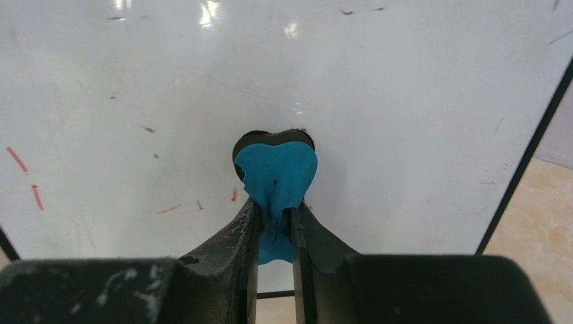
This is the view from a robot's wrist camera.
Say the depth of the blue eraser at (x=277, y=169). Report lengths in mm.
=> roughly 119 millimeters
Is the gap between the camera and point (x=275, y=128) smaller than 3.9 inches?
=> no
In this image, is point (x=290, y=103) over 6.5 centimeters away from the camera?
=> yes
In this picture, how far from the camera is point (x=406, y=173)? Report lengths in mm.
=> roughly 163 millimeters
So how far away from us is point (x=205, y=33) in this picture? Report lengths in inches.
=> roughly 4.4 inches
